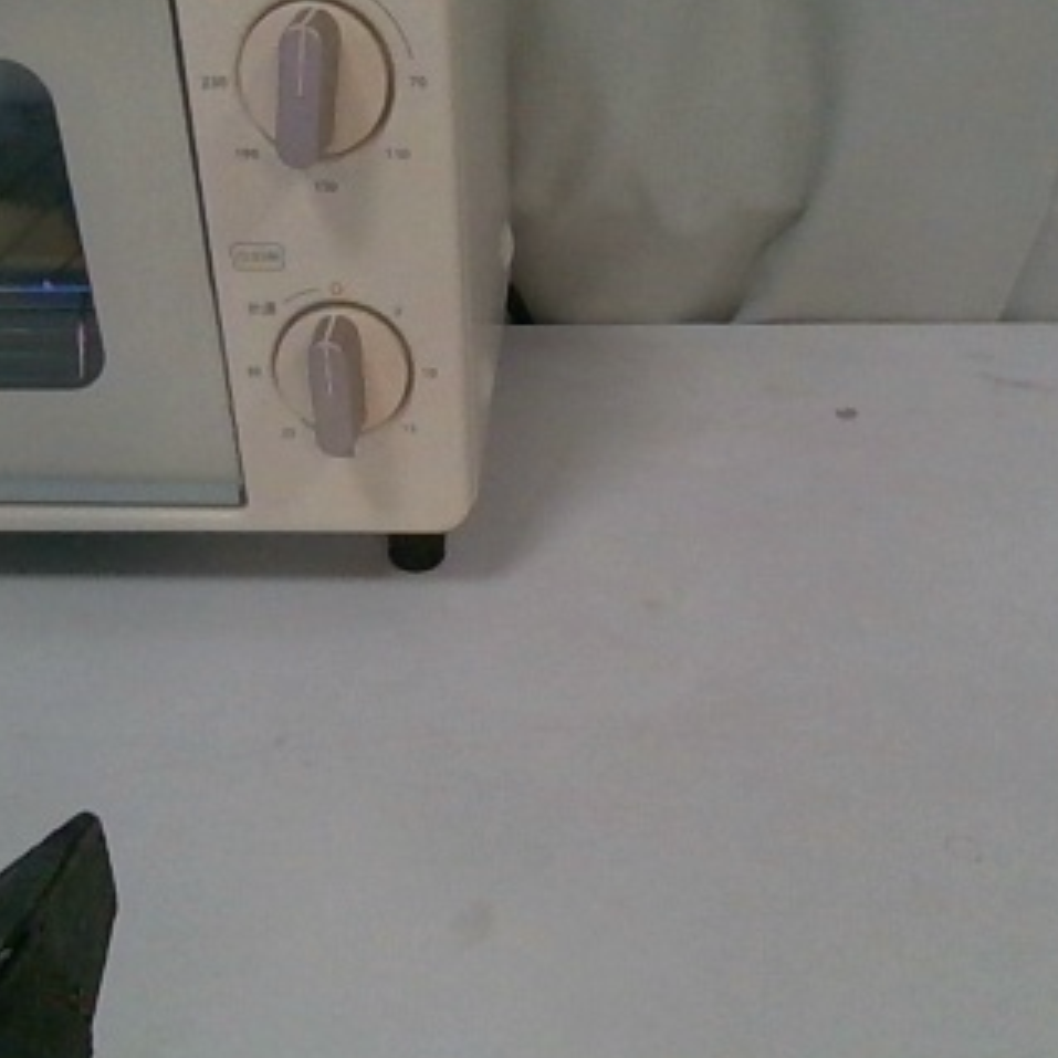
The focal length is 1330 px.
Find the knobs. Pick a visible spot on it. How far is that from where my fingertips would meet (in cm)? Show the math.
Where the fingertips would meet: pixel (621, 849), depth ≈ 10.0 cm
Knobs: pixel (313, 87), depth ≈ 30.3 cm
Forward = object depth − fingertip depth = 30.3 − 10.0 = 20.3 cm
Right of the fingertips ≈ -5.5 cm
Down from the fingertips ≈ -13.0 cm
Distance = √(forward² + right² + down²) = √(20.3² + (-5.5)² + (-13.0)²) = 24.7 cm
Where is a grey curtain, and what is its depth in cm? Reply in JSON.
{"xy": [1049, 11], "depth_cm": 49.6}
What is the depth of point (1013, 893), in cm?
30.1
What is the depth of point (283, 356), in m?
0.351
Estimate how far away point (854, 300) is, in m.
0.580
